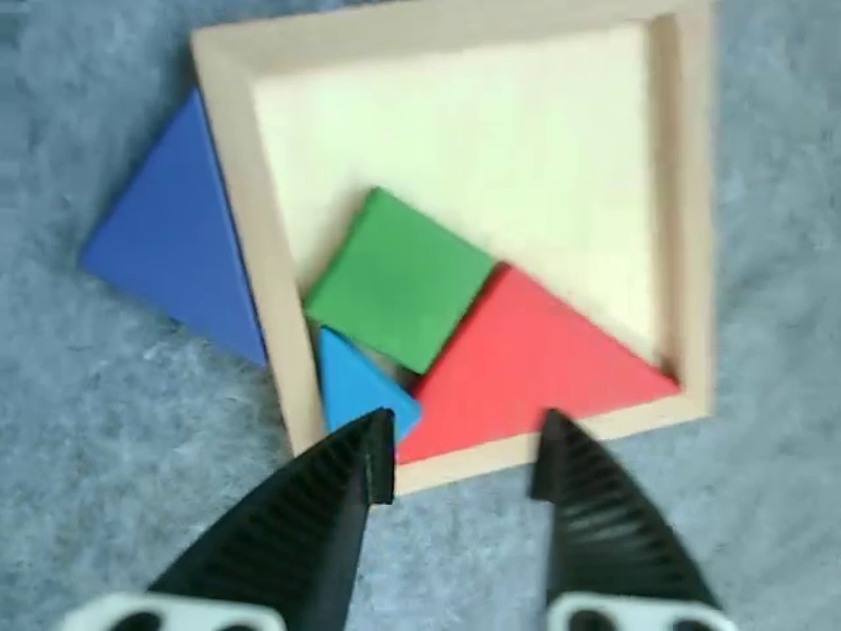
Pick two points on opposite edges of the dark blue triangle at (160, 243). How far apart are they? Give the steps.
Physical size: about 3.2 cm
Edge pixels: (84, 264), (232, 225)
Size in the image = sqrt((232 - 84)^2 + (264 - 225)^2) = 153 px
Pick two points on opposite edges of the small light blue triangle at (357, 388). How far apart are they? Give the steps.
Physical size: about 2.0 cm
Edge pixels: (326, 426), (377, 366)
Size in the image = sqrt((377 - 326)^2 + (426 - 366)^2) = 79 px
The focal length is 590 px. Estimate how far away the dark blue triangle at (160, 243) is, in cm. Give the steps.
Distance from the camera = focal length * physical size / size in the image = 590 * 3.2 / 153 = 12.3 cm
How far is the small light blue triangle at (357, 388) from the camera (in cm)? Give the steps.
Distance from the camera = focal length * physical size / size in the image = 590 * 2.0 / 79 = 14.9 cm
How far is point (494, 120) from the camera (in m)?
0.149
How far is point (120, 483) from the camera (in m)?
0.152
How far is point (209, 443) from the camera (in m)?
0.155
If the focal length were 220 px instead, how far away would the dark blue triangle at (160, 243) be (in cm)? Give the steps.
Distance from the camera = focal length * physical size / size in the image = 220 * 3.2 / 153 = 4.6 cm
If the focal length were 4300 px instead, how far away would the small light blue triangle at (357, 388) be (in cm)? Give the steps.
Distance from the camera = focal length * physical size / size in the image = 4300 * 2.0 / 79 = 108.9 cm
